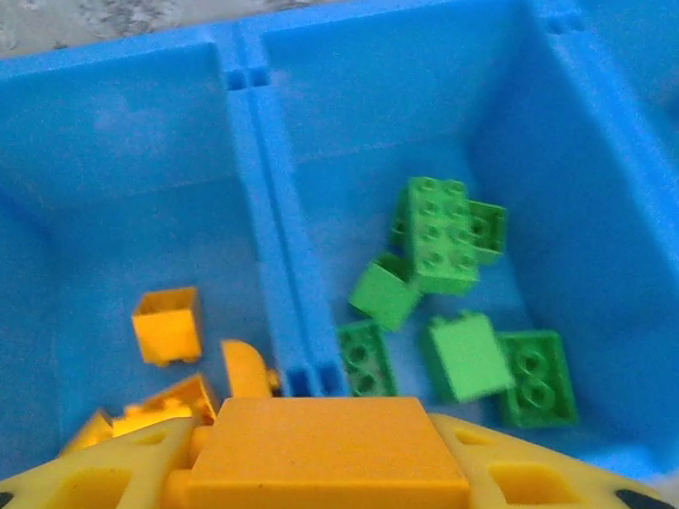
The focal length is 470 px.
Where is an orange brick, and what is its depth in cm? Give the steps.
Location: (326, 441)
Edge pixels: (189, 475), (464, 475)
Size in the image = 464 − 189 = 275 px
Real size ≈ 3.8 cm
Distance = focal length × real size / size in the image = 470 × 3.8 / 275 = 6.5 cm
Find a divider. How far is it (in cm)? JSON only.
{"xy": [273, 280], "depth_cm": 17.3}
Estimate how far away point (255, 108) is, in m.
0.202
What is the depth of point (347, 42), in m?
0.231
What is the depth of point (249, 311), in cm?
28.1
